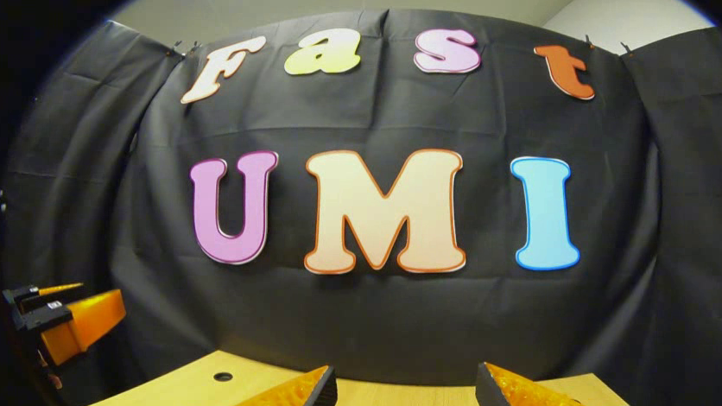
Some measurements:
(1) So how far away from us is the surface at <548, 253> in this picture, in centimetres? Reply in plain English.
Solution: Measured from the camera, the surface at <548, 253> is 51.2 cm away.
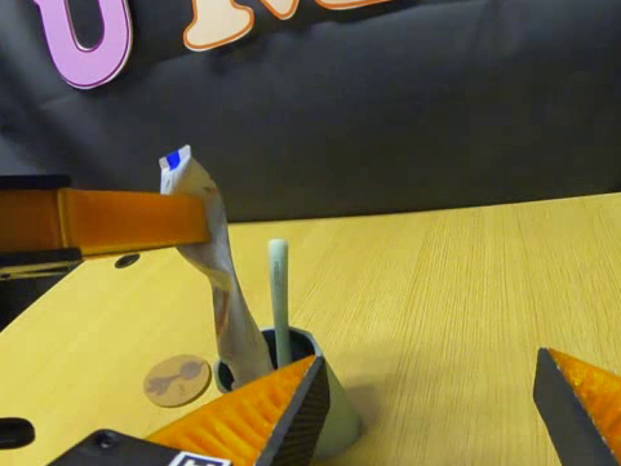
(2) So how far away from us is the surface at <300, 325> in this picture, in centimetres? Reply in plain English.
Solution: Measured from the camera, the surface at <300, 325> is 44.4 cm away.
